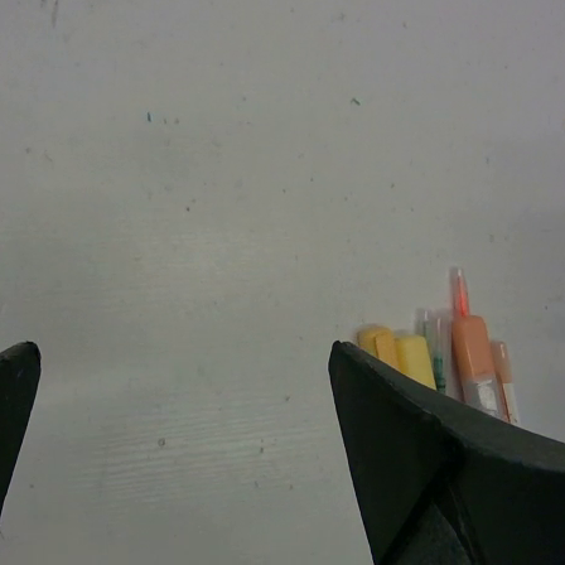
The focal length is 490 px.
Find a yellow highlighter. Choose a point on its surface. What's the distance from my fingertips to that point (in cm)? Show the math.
Where the fingertips would meet: pixel (190, 347), depth: about 14.8 cm
Yellow highlighter: pixel (376, 338), depth: about 33.1 cm
Forward = object depth - fingertip depth = 33.1 - 14.8 = 18.3 cm
Right of the fingertips: about 11.5 cm
Down from the fingertips: about 2.4 cm
Distance = sqrt(forward^2 + right^2 + down^2) = sqrt(18.3^2 + 11.5^2 + 2.4^2) = 21.7 cm
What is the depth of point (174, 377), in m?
0.301
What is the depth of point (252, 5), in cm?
35.0
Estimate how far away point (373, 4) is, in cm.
38.6
